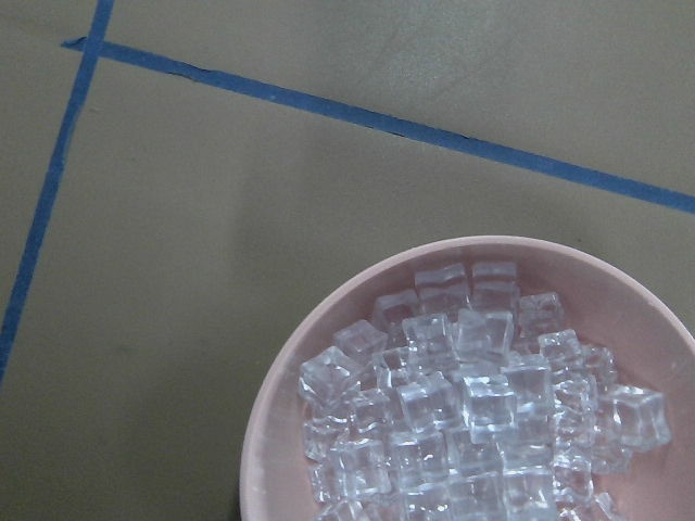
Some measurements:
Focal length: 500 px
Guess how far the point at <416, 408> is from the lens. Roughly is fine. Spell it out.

Twenty-four centimetres

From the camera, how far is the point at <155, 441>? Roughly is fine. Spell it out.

Thirty centimetres

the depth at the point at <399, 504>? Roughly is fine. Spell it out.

Twenty-five centimetres

